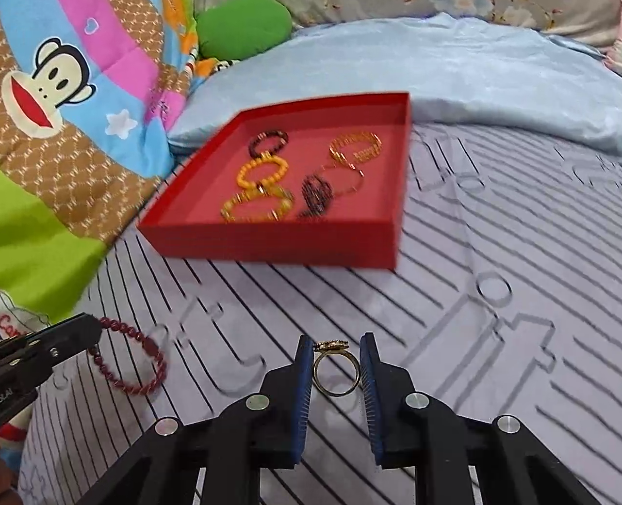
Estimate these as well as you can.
Q1. How much farther off is the green cushion @ [243, 25] than the light blue blanket @ [505, 86]?
A1. About 43.8 cm

Q2. How much farther off is pixel [115, 311] than pixel [161, 473]?
A2. About 21.3 cm

Q3. How much farther off is pixel [591, 285] than pixel [221, 433]?
A3. About 8.3 cm

Q4. How much farther off is pixel [419, 189] than pixel [333, 252]?
A4. About 5.1 cm

Q5. Let me know the depth of pixel [285, 267].
A5. About 23.6 cm

Q6. Judging from the image, how far is the green cushion @ [243, 25] from the light blue blanket @ [505, 86]?
A6. About 83.4 cm

